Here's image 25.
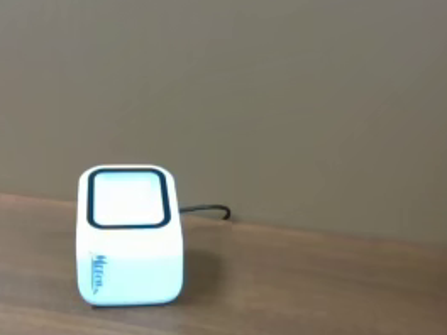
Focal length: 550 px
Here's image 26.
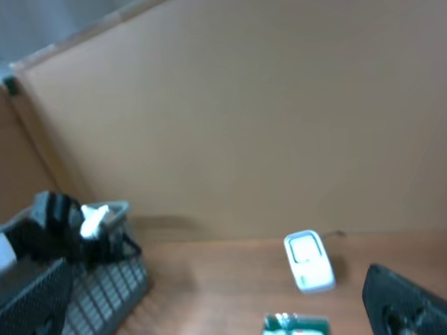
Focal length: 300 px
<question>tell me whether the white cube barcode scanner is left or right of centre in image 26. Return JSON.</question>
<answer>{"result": "right"}</answer>
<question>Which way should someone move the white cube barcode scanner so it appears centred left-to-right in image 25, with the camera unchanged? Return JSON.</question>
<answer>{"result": "right"}</answer>
